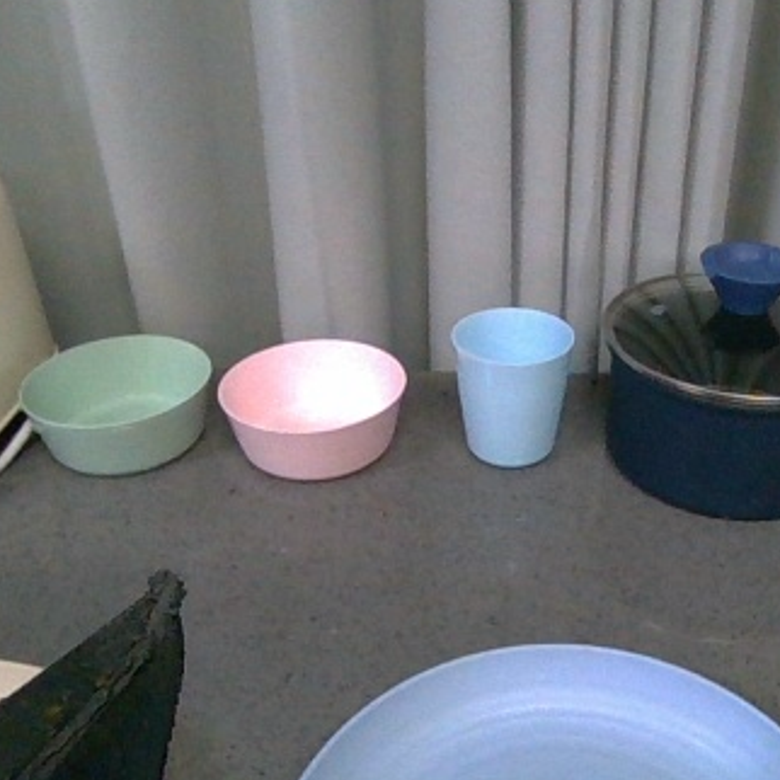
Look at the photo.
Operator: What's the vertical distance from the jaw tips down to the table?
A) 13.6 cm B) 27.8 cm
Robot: B
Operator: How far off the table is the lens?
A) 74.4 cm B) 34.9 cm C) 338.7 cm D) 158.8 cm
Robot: B
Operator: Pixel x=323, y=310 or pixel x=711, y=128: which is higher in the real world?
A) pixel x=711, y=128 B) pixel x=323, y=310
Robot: A
